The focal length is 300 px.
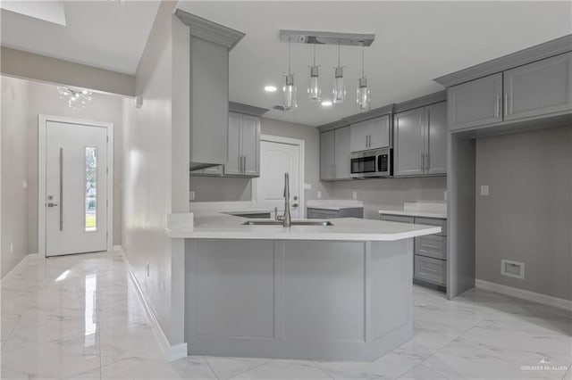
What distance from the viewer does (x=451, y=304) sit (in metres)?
3.08

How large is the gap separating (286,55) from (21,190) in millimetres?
4372

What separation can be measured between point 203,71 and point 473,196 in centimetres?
325

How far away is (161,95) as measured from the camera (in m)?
2.26

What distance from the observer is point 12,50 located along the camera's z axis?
2777 millimetres

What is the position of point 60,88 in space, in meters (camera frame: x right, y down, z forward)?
(-3.41, -1.53, 4.59)

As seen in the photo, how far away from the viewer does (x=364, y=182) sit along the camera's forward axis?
515 centimetres

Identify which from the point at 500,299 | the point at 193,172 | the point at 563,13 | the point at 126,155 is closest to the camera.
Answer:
the point at 563,13

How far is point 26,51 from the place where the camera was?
283cm

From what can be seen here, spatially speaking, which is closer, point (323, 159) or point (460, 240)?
point (460, 240)

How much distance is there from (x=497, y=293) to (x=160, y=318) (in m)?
3.46

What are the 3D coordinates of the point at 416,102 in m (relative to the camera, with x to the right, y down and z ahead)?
(1.67, -1.13, 3.91)

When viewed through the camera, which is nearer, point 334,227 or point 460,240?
point 334,227

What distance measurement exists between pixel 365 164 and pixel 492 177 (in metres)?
1.63

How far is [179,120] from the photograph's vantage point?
200cm

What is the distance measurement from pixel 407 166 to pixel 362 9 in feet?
8.17

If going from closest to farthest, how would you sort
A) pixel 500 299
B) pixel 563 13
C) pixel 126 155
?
pixel 563 13, pixel 500 299, pixel 126 155

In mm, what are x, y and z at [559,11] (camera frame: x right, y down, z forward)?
(1829, -1196, 2027)

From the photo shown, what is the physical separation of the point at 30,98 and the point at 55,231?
2.15 metres

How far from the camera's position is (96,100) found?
5.35m

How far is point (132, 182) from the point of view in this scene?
387 cm

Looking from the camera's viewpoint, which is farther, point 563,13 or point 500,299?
point 500,299

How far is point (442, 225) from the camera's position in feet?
11.1
